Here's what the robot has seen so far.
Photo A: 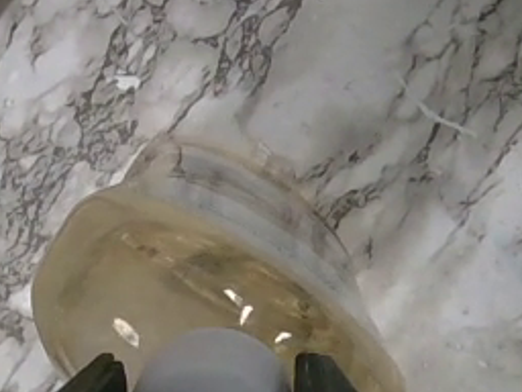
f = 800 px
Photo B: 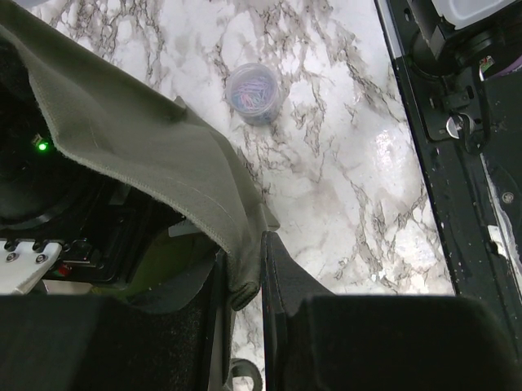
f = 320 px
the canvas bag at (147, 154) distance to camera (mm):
184
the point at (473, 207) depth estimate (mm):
366
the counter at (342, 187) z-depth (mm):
392
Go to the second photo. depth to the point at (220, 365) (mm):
91
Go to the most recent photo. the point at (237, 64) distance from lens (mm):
420
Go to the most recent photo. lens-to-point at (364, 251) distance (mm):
385
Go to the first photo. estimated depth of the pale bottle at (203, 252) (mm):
165
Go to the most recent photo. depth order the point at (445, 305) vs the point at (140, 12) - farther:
point at (140, 12)
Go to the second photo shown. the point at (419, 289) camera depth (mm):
373
